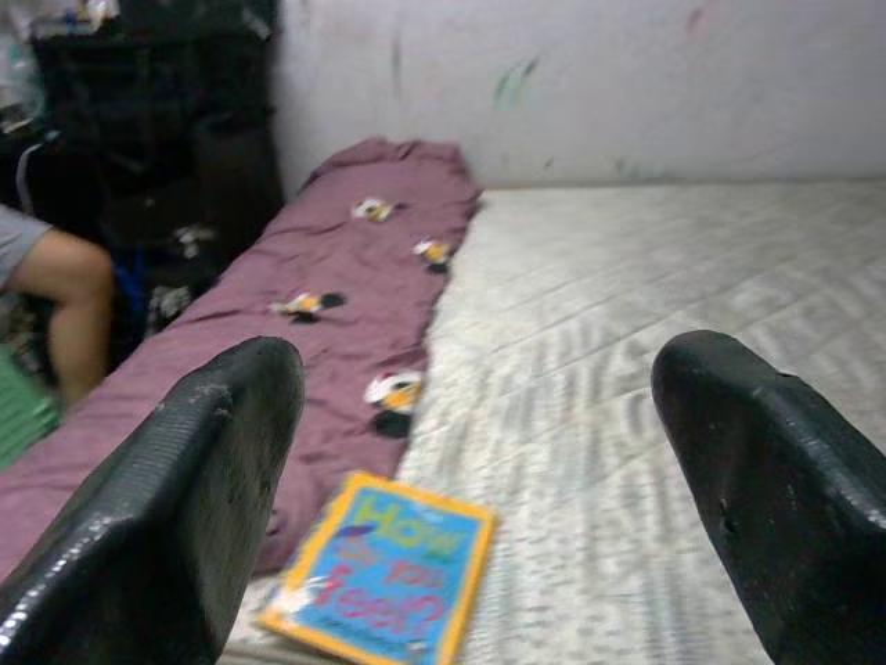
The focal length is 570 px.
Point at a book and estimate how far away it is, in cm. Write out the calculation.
Position in the image: (377, 589)
Endpoints: (300, 548), (471, 601)
Size in pixels = √((471 − 300)² + (601 − 548)²) = 179 px
True size ≈ 16.3 cm
Depth = focal length × true size ÷ size in pixels = 570 × 16.3 ÷ 179 = 51.9 cm
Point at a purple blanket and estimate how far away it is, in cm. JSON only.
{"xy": [377, 273], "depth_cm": 106.1}
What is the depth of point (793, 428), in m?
0.066
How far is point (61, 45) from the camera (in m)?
1.183
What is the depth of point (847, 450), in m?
0.061
